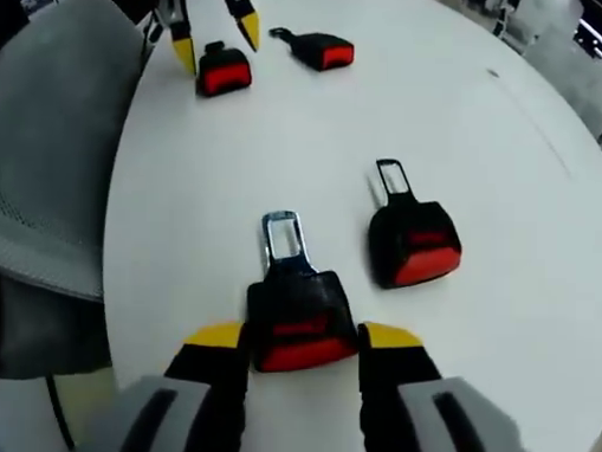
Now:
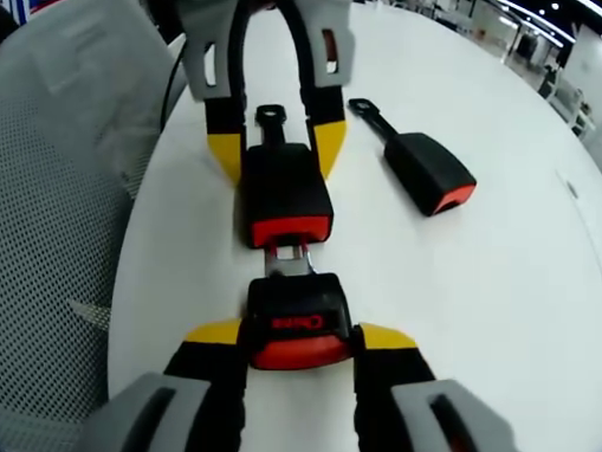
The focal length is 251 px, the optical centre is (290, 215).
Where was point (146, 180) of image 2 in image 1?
[137, 95]
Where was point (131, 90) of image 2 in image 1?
[118, 53]
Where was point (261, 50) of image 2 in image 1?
[207, 18]
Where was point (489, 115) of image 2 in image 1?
[398, 28]
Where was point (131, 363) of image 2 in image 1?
[129, 176]
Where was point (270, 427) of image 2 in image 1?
[220, 180]
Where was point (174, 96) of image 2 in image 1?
[147, 56]
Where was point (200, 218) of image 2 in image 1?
[175, 97]
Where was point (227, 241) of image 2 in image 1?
[192, 102]
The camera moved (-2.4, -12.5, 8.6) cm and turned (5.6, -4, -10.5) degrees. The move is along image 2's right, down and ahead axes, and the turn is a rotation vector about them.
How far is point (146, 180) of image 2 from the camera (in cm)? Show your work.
Same point in image 1: (137, 95)
Lens distortion: too large to triangulate
Depth: about 18.2 cm
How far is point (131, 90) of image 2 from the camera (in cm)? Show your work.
Same point in image 1: (118, 53)
Lens distortion: too large to triangulate
Depth: about 20.6 cm
